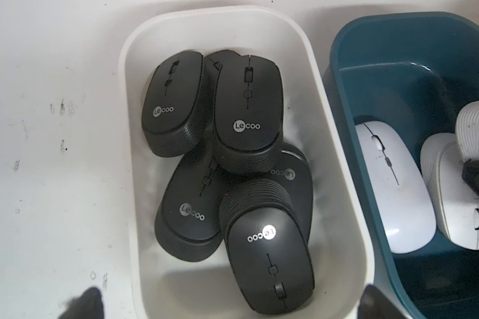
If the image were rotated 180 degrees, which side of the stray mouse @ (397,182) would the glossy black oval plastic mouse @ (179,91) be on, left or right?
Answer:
right
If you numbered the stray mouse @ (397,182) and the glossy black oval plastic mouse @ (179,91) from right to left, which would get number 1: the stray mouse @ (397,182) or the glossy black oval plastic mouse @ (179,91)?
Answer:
the stray mouse
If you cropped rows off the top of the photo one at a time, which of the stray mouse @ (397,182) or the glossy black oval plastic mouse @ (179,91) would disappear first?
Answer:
the glossy black oval plastic mouse
